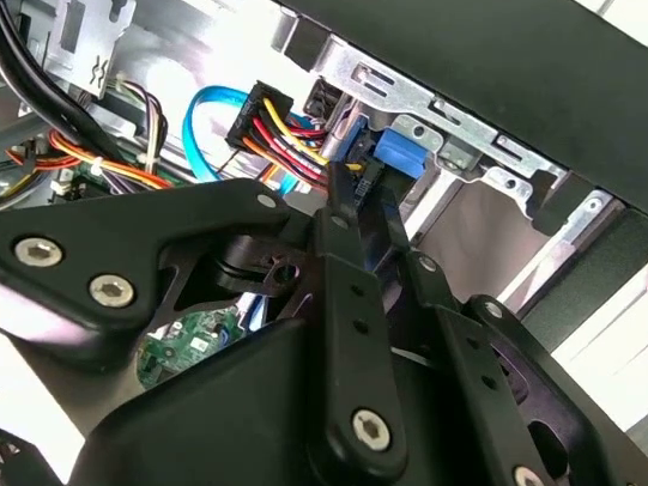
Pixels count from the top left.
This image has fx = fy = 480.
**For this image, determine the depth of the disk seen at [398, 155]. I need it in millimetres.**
153 mm or so.

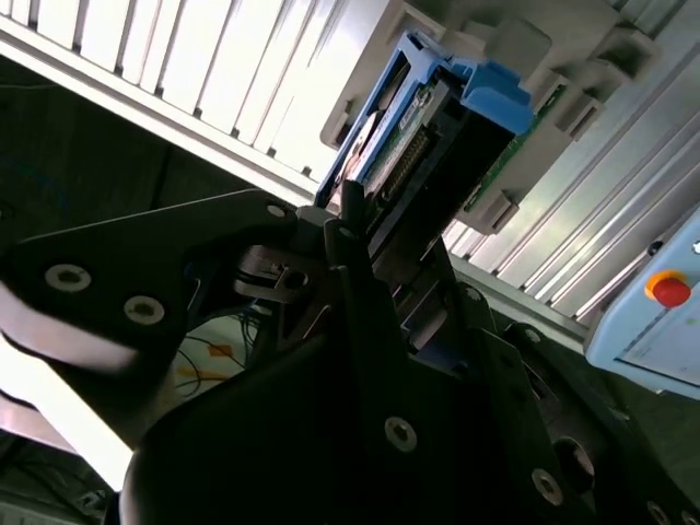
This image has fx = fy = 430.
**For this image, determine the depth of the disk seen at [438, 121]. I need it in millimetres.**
122 mm or so.

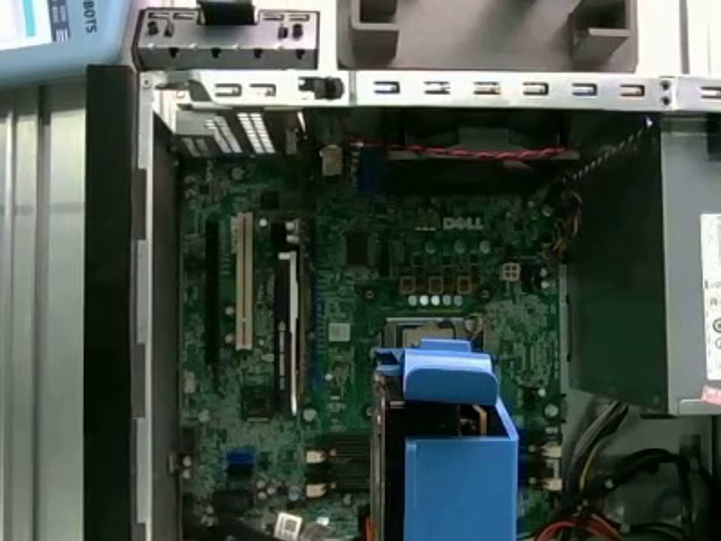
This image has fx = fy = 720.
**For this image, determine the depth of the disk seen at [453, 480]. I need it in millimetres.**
115 mm or so.

